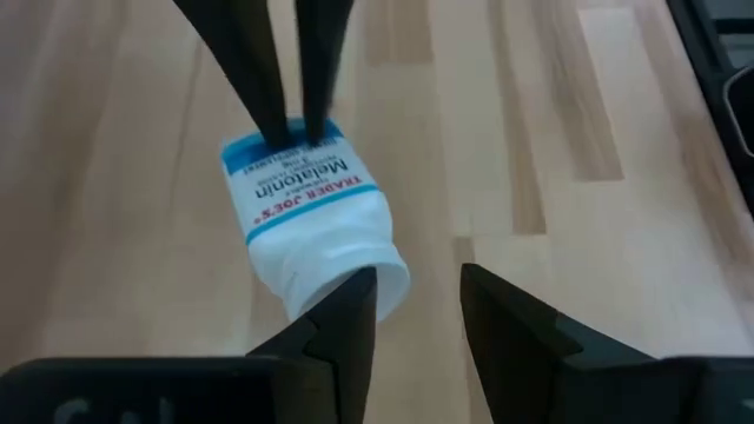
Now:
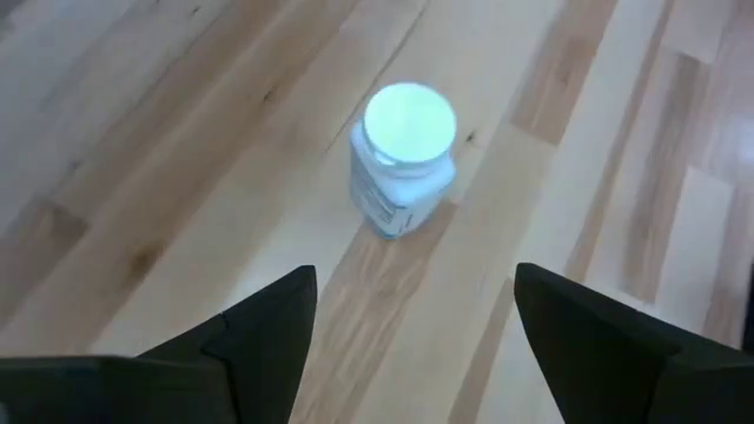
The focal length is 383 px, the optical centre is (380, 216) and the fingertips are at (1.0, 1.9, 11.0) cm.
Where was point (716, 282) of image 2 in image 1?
[672, 115]
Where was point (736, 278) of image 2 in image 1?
[687, 97]
